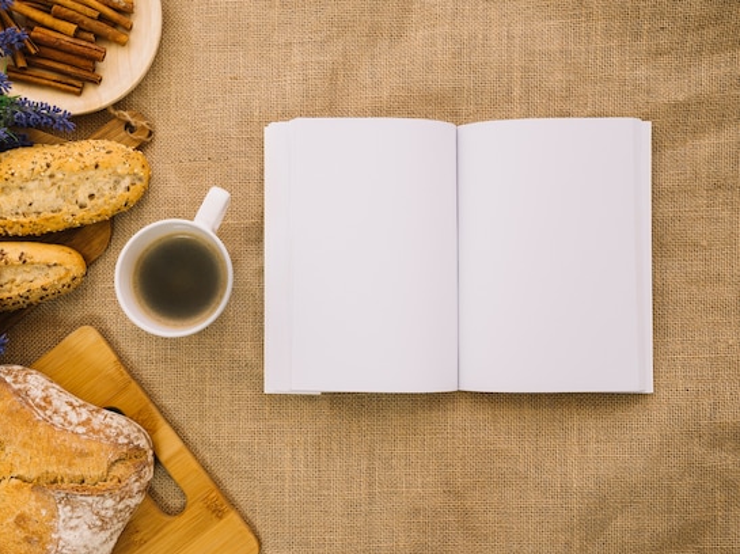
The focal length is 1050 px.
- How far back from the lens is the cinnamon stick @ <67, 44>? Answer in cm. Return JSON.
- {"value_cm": 79.9}
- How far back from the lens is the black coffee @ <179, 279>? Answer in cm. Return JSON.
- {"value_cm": 78.6}
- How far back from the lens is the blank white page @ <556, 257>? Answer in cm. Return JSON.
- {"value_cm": 78.9}
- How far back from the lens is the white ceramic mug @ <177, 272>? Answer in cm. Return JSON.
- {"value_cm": 78.6}
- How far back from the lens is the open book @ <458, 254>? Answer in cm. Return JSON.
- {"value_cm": 80.4}
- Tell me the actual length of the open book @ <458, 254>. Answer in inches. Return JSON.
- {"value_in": 11.5}
